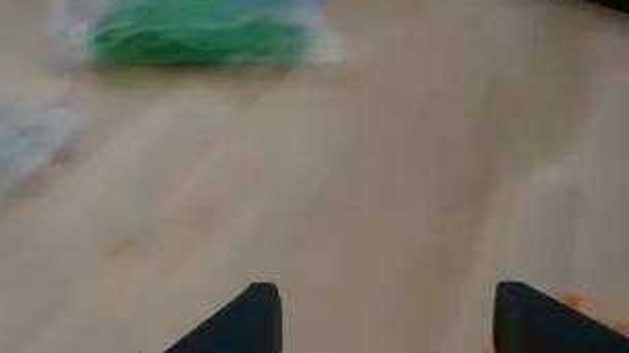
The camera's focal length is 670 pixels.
Point 154,67 has a depth from the camera of 37.7 centimetres.
The z-distance from the camera to point 380,235 is 29.0 centimetres.
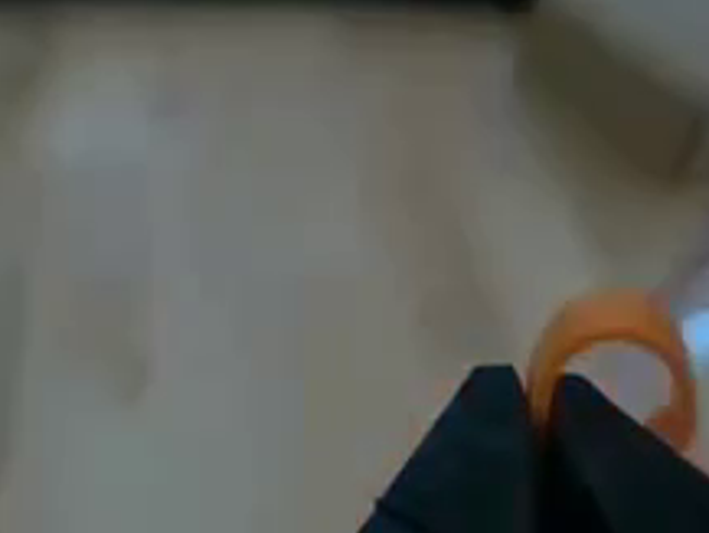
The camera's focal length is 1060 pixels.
Point 194,119 has a depth from the camera of 46.2 centimetres.
The z-distance from the camera to point 57,328 is 37.3 centimetres.
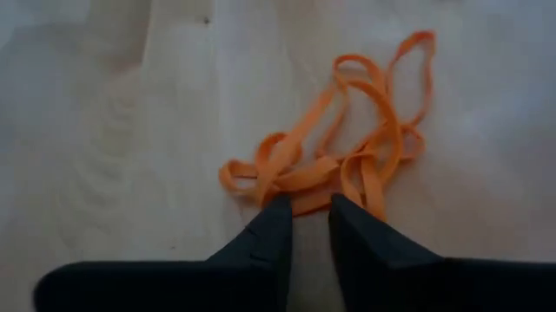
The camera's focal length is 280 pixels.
Point 473,36 has a depth from the camera of 18.1 centimetres.
The z-distance from the camera to the tabletop @ 103,130 is 13.6 centimetres.
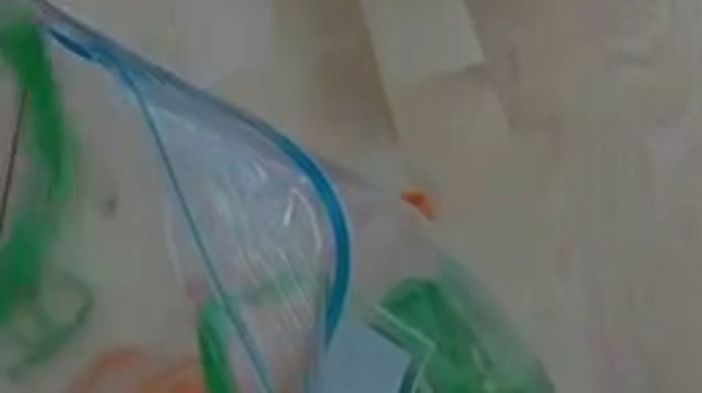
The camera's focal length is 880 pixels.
Point 443,77 has a depth from the camera of 39.7 centimetres.
The z-distance from the camera to point 500,223 is 35.5 centimetres.
